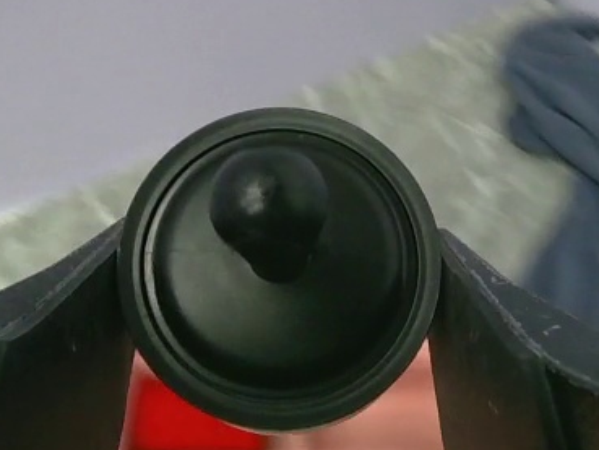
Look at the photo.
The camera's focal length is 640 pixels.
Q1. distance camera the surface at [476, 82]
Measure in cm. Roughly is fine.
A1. About 67 centimetres.

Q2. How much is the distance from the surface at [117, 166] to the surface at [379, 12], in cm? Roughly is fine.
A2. About 29 centimetres.

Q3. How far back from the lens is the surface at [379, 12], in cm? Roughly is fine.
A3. About 60 centimetres.

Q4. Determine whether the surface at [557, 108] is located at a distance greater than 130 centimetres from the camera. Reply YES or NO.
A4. NO.

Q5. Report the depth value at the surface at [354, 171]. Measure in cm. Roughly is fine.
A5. About 12 centimetres.

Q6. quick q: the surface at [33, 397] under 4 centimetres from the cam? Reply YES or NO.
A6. NO.

